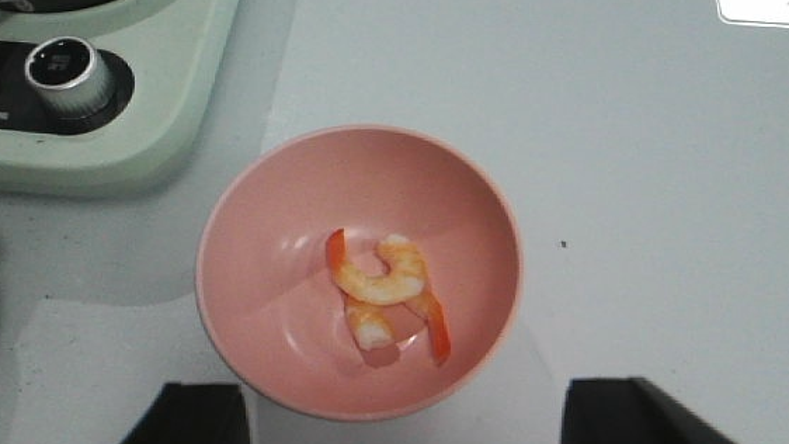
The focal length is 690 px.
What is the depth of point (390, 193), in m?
0.335
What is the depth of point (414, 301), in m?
0.321
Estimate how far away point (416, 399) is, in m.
0.270
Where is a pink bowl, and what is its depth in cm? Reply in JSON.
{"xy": [374, 180], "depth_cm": 33.1}
